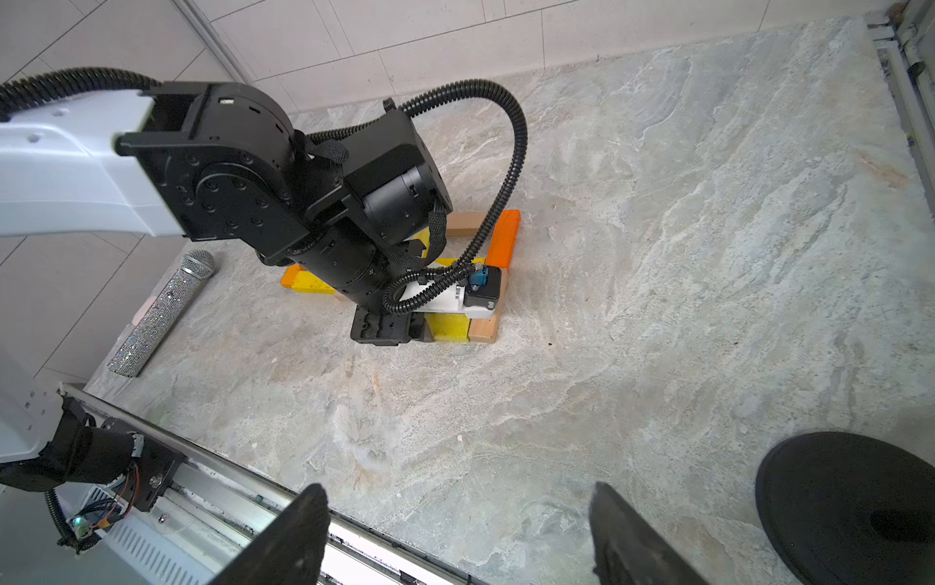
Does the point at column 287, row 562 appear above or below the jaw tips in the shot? below
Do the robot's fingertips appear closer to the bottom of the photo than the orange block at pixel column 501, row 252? yes
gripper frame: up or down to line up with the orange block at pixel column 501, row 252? down
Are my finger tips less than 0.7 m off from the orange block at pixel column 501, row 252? yes
